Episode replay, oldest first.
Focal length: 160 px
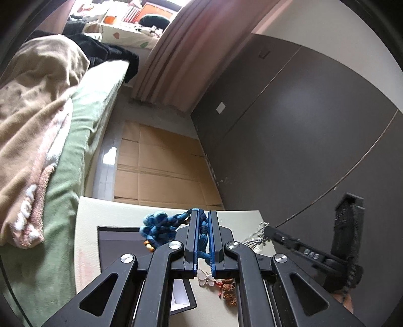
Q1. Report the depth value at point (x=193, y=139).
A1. Somewhere near 138.0 centimeters.

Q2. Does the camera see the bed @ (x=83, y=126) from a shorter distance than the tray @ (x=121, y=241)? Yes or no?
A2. no

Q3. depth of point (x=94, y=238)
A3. About 17.0 centimeters.

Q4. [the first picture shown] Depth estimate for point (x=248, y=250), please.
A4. Looks like 7.4 centimeters.

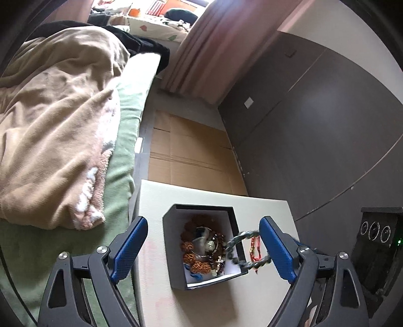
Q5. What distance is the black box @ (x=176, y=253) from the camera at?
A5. Its depth is about 17.4 centimeters.

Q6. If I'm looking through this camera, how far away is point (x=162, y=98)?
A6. The depth is 127.5 centimeters.

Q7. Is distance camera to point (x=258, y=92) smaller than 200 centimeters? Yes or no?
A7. yes

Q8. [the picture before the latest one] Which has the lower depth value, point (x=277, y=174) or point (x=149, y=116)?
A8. Point (x=277, y=174) sits closer.

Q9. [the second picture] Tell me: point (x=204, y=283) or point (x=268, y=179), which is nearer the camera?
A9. The nearer one is point (x=204, y=283).

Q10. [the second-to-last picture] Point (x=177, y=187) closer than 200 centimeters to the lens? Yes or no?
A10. yes

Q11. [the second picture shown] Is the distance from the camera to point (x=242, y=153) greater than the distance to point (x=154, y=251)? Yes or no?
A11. yes

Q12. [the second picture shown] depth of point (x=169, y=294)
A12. The camera is 17.1 centimeters from point (x=169, y=294).

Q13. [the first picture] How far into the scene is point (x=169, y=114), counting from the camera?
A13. Around 144.3 centimeters.

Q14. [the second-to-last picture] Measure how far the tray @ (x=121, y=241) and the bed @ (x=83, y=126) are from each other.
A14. 30.3 centimeters or so.

